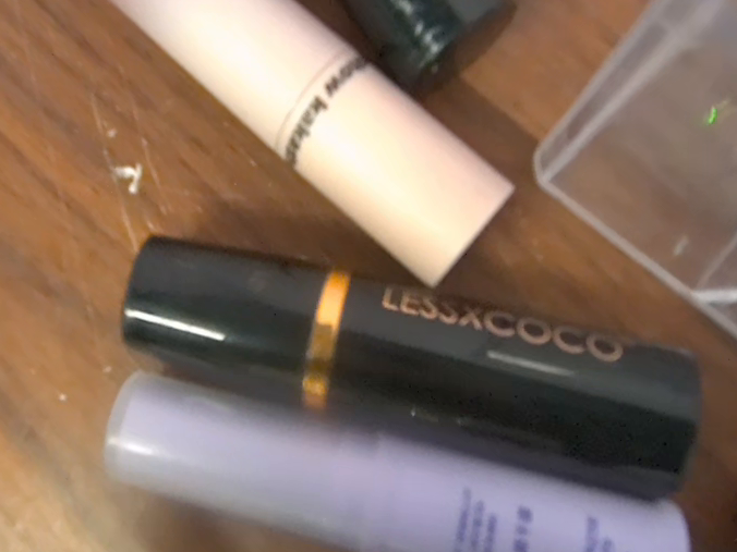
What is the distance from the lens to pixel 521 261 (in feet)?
0.415

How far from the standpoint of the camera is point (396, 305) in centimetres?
11.0

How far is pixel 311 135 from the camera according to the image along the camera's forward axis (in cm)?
11.3

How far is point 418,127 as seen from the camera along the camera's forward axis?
0.367 ft

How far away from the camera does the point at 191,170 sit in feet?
0.420

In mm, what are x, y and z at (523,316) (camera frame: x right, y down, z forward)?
(21, 5, 113)

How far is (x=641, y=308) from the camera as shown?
12.6 cm

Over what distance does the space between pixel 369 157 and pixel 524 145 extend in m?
0.030

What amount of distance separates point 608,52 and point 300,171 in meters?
0.054

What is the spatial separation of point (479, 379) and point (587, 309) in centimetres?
2.8

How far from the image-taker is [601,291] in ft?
0.413

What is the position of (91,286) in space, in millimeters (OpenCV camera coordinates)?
(-50, 2, 127)

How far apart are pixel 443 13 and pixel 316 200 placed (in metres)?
0.035

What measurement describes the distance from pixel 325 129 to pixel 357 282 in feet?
0.073

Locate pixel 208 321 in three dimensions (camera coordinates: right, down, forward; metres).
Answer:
(-0.024, 0.006, 0.109)

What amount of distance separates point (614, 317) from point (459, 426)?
3.3cm

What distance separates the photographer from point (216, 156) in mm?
128

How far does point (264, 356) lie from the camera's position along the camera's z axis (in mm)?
109
